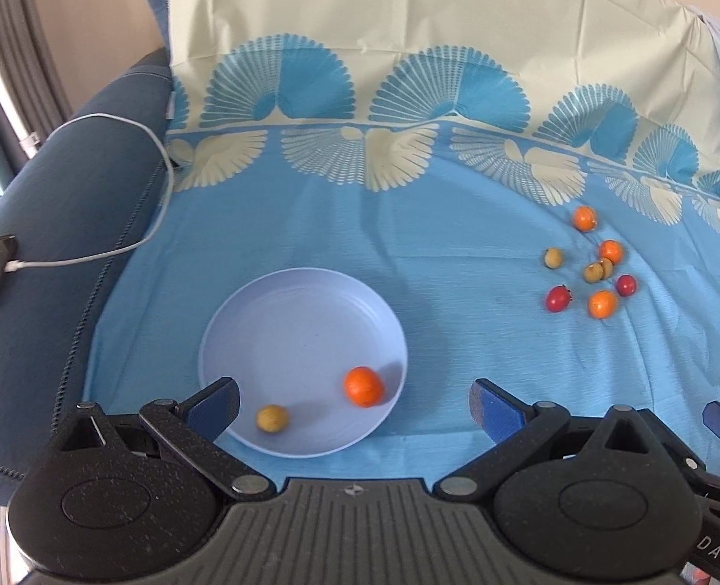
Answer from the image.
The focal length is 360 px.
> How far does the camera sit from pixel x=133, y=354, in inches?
12.7
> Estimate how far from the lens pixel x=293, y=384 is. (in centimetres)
31.6
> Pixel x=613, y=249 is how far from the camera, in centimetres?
39.5
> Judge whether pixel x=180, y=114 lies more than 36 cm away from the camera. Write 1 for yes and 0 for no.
1
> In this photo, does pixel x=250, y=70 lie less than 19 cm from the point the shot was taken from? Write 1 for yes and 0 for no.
0
